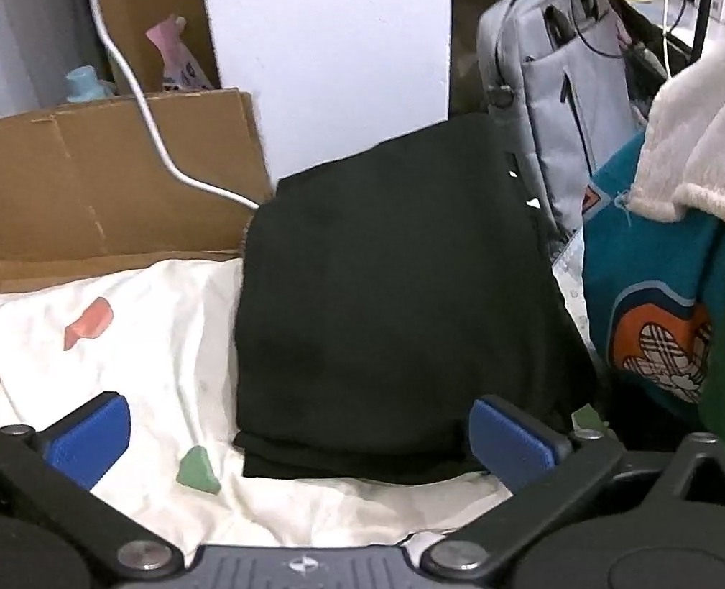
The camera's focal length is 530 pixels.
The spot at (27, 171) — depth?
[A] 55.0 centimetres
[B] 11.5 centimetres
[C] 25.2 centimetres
A
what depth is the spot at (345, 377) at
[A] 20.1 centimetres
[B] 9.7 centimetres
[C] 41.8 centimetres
C
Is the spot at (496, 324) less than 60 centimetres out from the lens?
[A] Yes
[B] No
A
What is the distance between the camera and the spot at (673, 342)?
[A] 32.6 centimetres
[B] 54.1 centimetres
A
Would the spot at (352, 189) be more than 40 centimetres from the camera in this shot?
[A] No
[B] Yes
B
